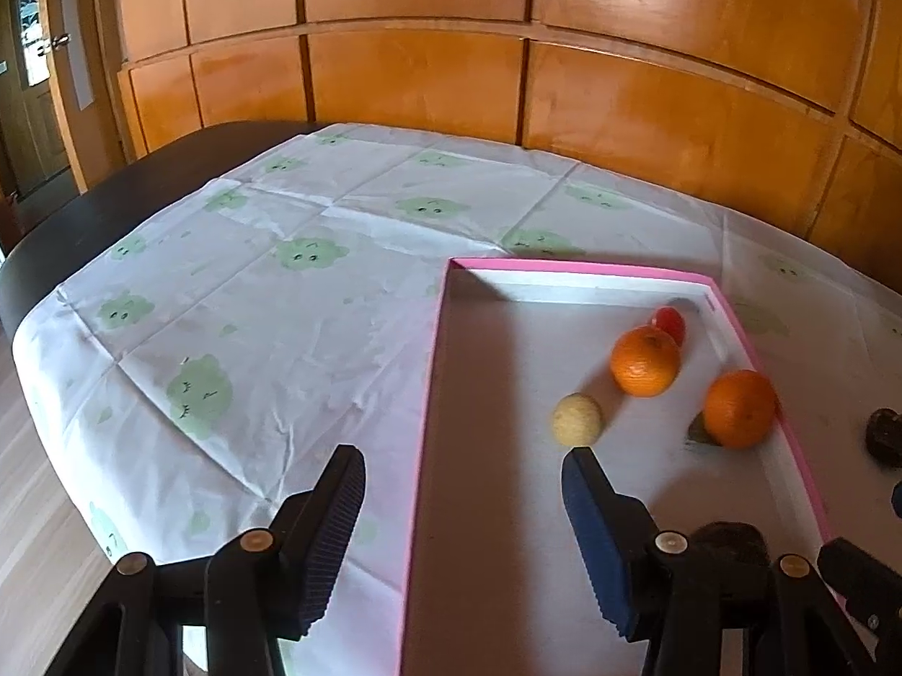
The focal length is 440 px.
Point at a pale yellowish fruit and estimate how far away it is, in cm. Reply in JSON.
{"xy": [579, 421], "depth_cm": 19.6}
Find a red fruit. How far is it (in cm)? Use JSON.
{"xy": [667, 318], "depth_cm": 25.0}
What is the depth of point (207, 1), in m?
0.57
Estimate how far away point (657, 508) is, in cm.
18.4
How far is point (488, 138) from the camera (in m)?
0.55
